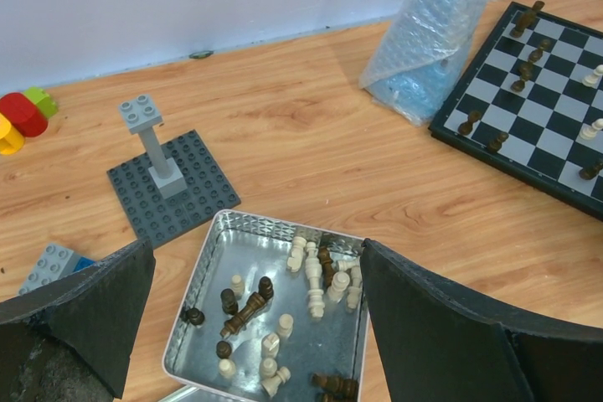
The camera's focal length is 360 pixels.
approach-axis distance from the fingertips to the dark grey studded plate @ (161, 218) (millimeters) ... 177
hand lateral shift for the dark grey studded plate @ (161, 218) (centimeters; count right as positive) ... -11.7
